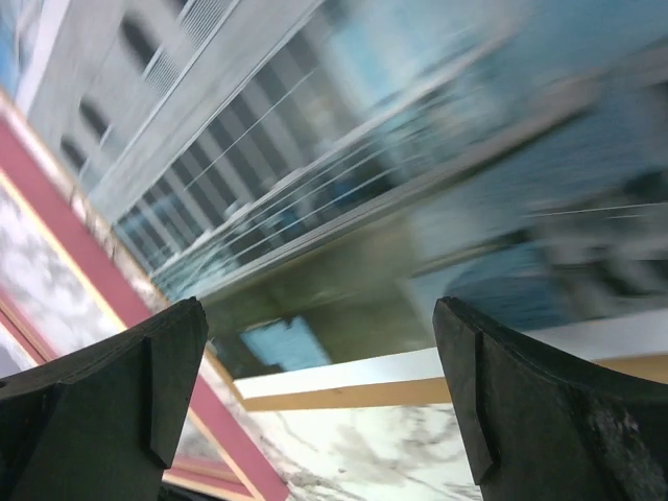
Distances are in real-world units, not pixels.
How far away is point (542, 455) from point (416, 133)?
9.0 cm

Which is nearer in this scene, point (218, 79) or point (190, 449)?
point (218, 79)

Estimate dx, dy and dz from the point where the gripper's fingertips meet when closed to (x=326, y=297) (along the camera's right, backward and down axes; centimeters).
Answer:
(0.1, -3.4, 0.1)

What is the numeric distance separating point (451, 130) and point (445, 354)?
0.074 m

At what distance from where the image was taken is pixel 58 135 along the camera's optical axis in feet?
0.741

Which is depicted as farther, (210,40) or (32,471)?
(210,40)

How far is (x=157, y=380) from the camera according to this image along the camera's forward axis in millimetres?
108

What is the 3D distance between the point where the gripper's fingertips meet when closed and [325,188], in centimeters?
4.4

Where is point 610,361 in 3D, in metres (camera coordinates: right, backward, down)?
(0.087, -0.129, 0.035)

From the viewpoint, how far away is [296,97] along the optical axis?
5.46 inches

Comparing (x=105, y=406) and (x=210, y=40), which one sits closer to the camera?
(x=105, y=406)

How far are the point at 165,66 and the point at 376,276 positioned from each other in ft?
0.387

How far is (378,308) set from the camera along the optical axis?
170 mm

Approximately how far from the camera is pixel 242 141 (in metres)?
0.161

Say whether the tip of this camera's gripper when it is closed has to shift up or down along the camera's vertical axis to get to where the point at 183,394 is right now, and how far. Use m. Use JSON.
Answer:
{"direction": "down", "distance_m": 0.024}

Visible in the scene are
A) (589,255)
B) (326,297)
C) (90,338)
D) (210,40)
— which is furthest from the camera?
(90,338)

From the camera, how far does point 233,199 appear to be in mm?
181

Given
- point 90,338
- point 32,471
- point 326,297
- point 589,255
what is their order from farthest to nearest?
point 90,338 > point 326,297 > point 589,255 > point 32,471

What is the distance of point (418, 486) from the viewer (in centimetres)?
23.4

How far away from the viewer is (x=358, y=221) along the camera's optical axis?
153 mm

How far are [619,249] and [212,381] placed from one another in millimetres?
275

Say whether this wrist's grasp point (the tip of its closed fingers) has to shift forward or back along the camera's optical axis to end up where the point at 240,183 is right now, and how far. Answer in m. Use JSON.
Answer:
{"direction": "forward", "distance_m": 0.025}

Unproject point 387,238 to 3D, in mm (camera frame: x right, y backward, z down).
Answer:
(19, -150, -5)

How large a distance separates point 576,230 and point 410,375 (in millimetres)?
96

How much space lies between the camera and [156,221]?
222mm

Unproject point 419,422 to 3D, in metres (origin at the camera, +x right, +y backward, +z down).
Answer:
(0.041, -0.202, 0.084)

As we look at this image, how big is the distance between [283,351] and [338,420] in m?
0.057
